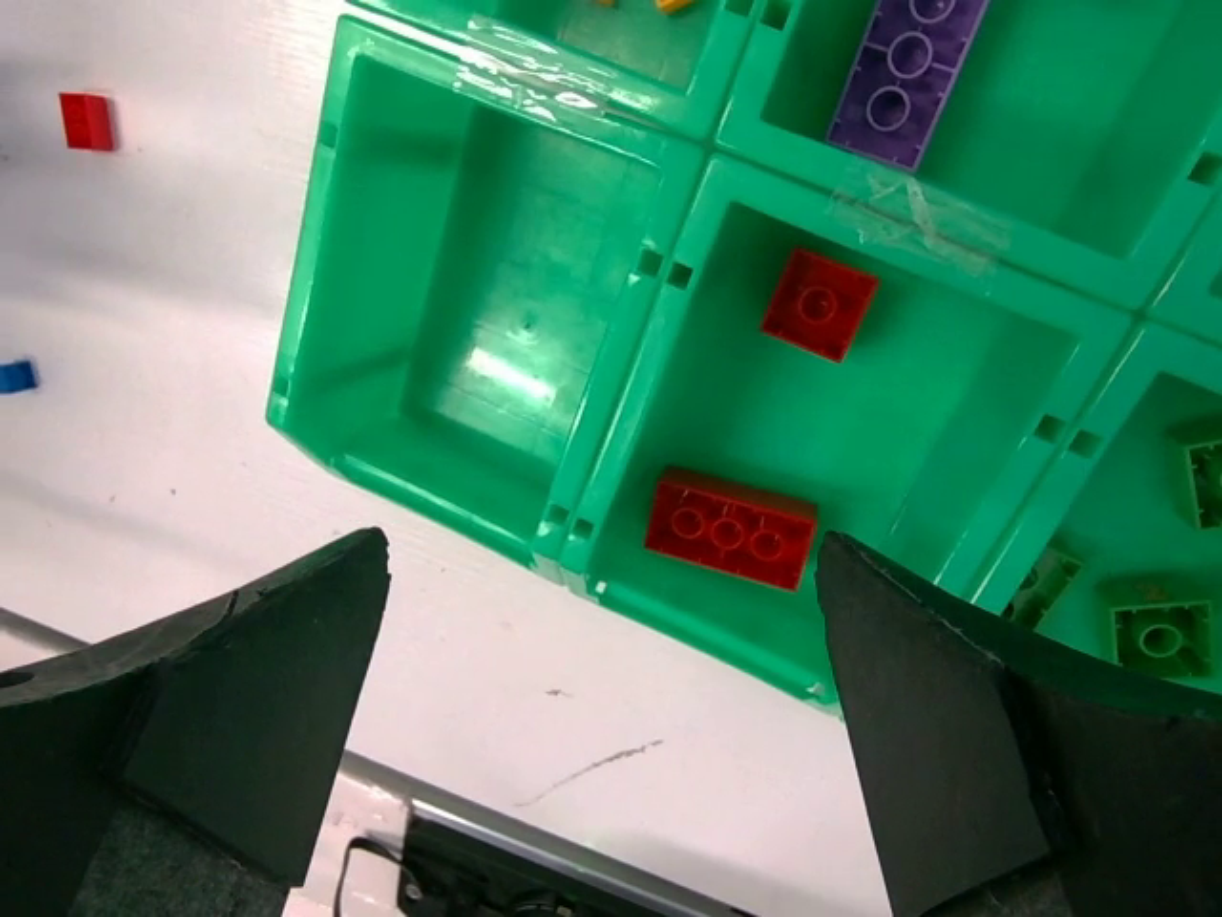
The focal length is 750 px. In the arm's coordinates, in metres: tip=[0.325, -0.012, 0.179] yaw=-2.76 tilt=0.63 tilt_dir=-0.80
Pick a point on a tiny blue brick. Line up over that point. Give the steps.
Tiny blue brick: at (20, 377)
Going straight down, the gripper lands at: (726, 384)
Gap right in the image ≈ -0.380 m
Gap up in the image ≈ -0.016 m
Image right, in the arm's axes = (cos(yaw), sin(yaw)) = (cos(-2.76), sin(-2.76)) = (-0.928, -0.372)
Image up, in the arm's axes = (-sin(yaw), cos(yaw)) = (0.372, -0.928)
Move = gap right × image right + gap up × image up = -0.380 × (-0.928, -0.372) + (-0.016) × (0.372, -0.928) = (0.347, 0.156) m
Target = tip + move = (0.325, -0.012) + (0.347, 0.156) = (0.672, 0.144) m
Length of the move = √(0.347² + 0.156²) = 0.380 m
Lined up already (within 0.02 m)? 0.380 ≥ 0.02, so no
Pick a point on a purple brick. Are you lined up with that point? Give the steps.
Purple brick: at (919, 39)
Going straight down, the gripper lands at: (726, 384)
Gap right in the image ≈ 0.059 m
Gap up in the image ≈ 0.117 m
Image right, in the arm's axes = (cos(yaw), sin(yaw)) = (cos(-2.76), sin(-2.76)) = (-0.928, -0.372)
Image up, in the arm's axes = (-sin(yaw), cos(yaw)) = (0.372, -0.928)
Move = gap right × image right + gap up × image up = 0.059 × (-0.928, -0.372) + 0.117 × (0.372, -0.928) = (-0.011, -0.131) m
Target = tip + move = (0.325, -0.012) + (-0.011, -0.131) = (0.314, -0.143) m
Length of the move = √((-0.011)² + (-0.131)²) = 0.131 m
Lined up (within 0.02 m)? 0.131 ≥ 0.02, so no
